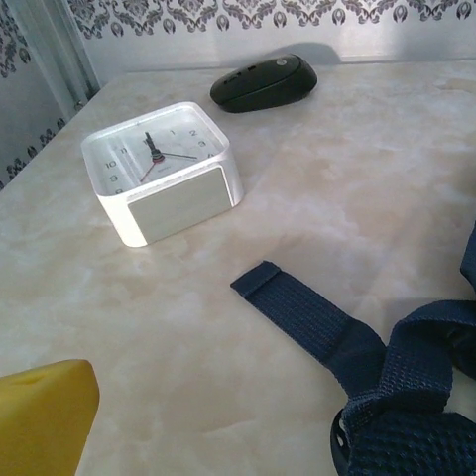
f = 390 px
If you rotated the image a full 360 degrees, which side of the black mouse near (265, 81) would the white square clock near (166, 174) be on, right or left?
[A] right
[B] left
B
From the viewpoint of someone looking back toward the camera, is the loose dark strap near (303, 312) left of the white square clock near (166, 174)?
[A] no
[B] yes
B
